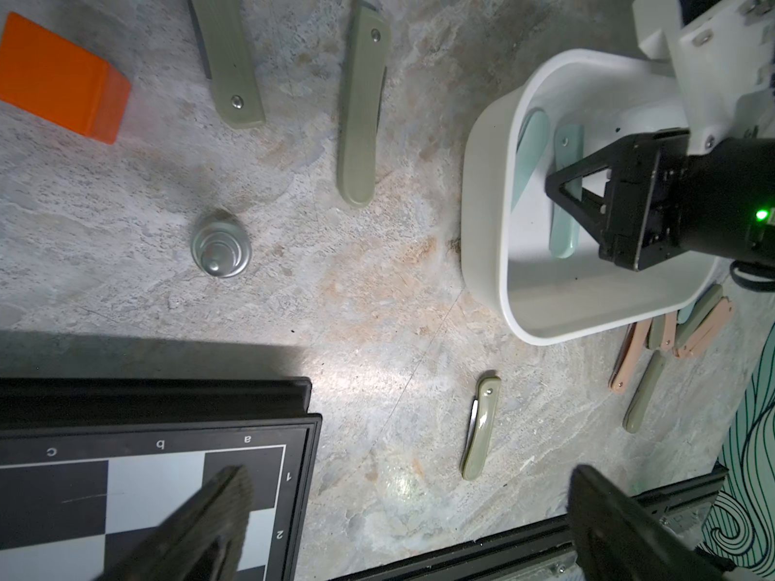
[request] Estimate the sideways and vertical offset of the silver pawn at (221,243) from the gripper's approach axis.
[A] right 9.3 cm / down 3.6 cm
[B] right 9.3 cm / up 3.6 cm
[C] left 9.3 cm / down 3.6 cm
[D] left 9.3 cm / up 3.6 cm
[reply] D
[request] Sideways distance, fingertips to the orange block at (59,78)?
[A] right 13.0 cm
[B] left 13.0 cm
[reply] B
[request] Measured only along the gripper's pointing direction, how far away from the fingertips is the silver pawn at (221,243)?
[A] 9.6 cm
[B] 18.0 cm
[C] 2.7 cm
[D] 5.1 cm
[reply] A
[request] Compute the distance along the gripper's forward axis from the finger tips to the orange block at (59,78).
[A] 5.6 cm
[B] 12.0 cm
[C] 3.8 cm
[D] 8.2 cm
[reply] D
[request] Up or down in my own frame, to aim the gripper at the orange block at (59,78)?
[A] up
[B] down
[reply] A
